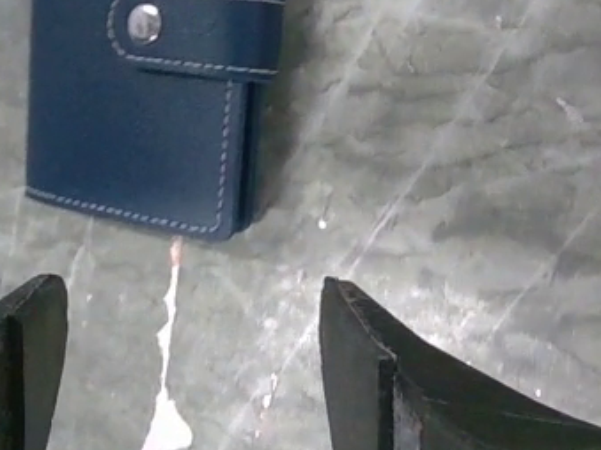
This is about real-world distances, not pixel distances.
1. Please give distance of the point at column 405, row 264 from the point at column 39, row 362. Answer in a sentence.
The distance is about 0.093 m.
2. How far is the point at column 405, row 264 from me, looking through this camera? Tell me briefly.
0.189 m.
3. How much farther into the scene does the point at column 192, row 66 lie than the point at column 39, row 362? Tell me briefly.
Just about 0.051 m.
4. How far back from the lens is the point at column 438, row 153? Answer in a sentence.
That's 0.181 m.
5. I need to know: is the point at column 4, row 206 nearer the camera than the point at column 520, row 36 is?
no
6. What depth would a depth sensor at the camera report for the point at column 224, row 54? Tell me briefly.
Looks like 0.177 m.
